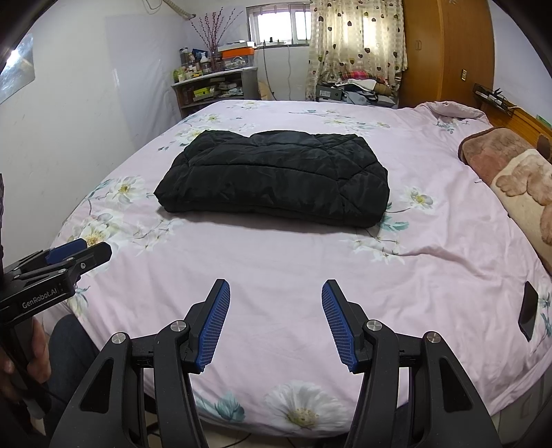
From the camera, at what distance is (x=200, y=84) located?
5.207 feet

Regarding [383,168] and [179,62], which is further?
[179,62]

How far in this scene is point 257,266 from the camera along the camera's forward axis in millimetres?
344

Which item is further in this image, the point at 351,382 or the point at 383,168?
the point at 383,168

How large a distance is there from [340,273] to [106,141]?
61.90 inches

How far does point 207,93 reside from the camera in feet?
5.210

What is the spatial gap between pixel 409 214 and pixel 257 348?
412 millimetres

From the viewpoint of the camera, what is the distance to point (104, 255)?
150 mm

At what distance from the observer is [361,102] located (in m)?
1.403

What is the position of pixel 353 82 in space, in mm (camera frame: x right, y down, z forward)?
(672, -1266, 1384)

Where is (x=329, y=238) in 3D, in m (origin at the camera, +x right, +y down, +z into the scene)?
(0.100, 0.013, 0.378)

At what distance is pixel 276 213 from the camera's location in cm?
39.3

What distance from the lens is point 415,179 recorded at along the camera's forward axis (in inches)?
19.55

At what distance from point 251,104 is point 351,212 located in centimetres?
110.3

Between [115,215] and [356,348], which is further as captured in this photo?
[115,215]

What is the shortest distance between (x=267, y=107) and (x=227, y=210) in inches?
35.88

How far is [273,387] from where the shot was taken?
0.214m

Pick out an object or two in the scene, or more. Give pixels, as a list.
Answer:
- dark phone (529, 310)
